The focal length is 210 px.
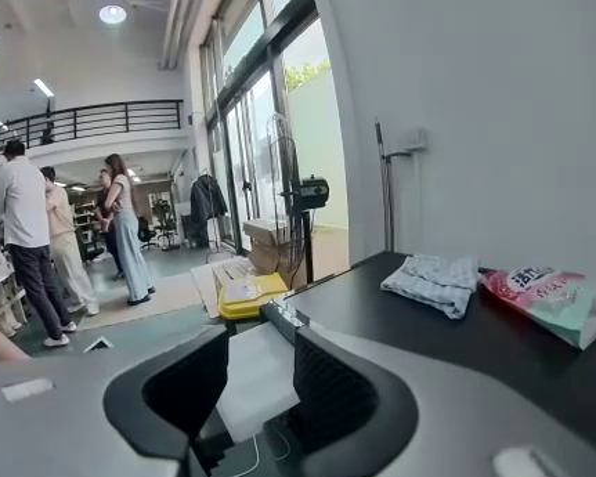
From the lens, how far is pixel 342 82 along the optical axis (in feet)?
2.852

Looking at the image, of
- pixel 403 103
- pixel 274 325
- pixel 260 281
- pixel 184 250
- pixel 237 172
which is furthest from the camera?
pixel 184 250

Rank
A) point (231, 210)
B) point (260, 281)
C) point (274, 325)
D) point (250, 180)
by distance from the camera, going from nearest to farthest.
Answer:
1. point (274, 325)
2. point (260, 281)
3. point (250, 180)
4. point (231, 210)

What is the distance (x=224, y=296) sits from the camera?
3.313 feet

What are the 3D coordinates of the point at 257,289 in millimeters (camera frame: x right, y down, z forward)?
(-204, 269, 1063)

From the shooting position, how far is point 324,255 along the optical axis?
169.2 cm

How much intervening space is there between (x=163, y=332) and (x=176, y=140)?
12.426 ft

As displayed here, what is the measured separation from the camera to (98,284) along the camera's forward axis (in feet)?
7.166

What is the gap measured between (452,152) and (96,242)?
6.117 m

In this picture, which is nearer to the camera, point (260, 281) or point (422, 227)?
point (422, 227)

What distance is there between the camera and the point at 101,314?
1.519 meters

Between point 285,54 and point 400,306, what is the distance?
7.020 ft

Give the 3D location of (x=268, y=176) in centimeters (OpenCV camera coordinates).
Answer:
(-29.7, -65.6, 211.9)

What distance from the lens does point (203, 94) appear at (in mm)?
3014

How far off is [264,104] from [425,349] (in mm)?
2316

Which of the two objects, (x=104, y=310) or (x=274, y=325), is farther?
(x=104, y=310)

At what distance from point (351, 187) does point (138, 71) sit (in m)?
4.979

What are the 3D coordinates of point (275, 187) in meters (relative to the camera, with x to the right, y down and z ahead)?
(-0.216, -0.514, 2.043)

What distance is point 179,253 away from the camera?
3.426 metres

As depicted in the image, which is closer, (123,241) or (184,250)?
(123,241)

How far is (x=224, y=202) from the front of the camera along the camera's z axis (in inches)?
119.57

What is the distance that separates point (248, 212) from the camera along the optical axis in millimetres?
2545

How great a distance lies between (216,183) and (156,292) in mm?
1776
